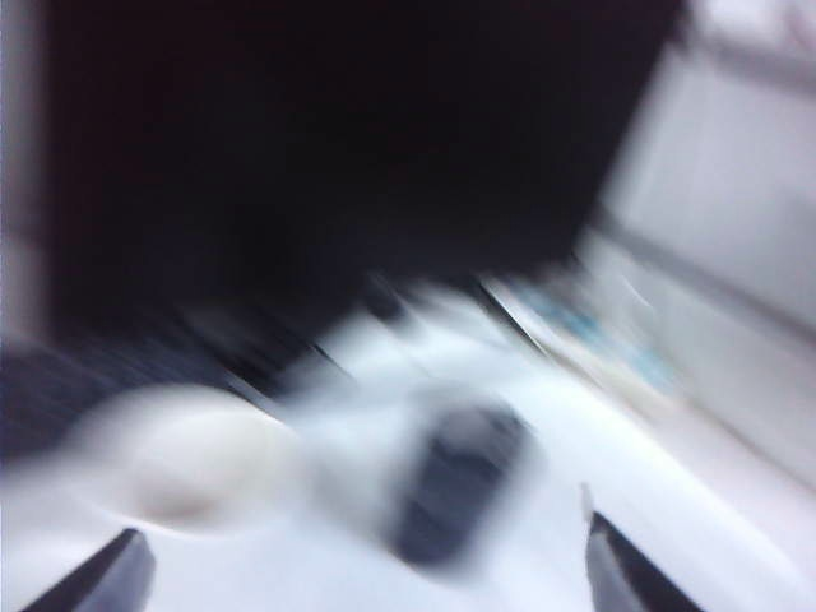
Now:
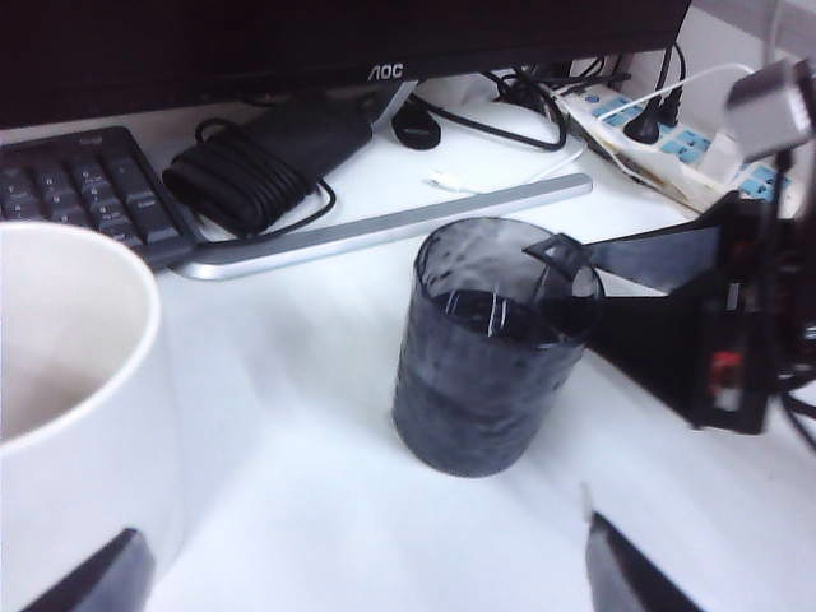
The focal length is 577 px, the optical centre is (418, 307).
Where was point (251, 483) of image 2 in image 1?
[295, 582]
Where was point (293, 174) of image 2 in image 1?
[311, 352]
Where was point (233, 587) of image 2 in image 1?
out of view
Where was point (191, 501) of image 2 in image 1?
[254, 594]
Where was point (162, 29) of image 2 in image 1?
[251, 266]
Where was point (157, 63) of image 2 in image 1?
[243, 285]
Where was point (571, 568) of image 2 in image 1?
out of view
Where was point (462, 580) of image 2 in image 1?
out of view
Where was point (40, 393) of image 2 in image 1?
[177, 508]
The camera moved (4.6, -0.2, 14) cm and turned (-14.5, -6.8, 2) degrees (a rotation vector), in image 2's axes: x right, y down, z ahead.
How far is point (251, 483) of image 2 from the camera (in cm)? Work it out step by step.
Match in image 1: (295, 582)
Lens distortion: small
Corrected for the turn = (295, 582) rotated by (14.5, 6.8, -2) degrees = (379, 418)
Parallax in x = 379 − 251 = 128 px
Pixels from centre = 379 − 418 = -39 px
Depth = (focal length × move right − pixels from centre × move ahead) ÷ parallax = (577 × 4.6 − (-39) × 14) ÷ 128 = (2654.2 − (-546)) ÷ 128 = 3200.2 ÷ 128 = 25.0 cm
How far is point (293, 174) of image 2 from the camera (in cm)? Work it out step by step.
Match in image 1: (311, 352)
Lens distortion: small
Corrected for the turn = (311, 352) rotated by (14.5, 6.8, -2) degrees = (379, 208)
Parallax in x = 379 − 293 = 86 px
Pixels from centre = 379 − 418 = -39 px
Depth = (focal length × move right − pixels from centre × move ahead) ÷ parallax = (577 × 4.6 − (-39) × 14) ÷ 86 = (2654.2 − (-546)) ÷ 86 = 3200.2 ÷ 86 = 37.2 cm
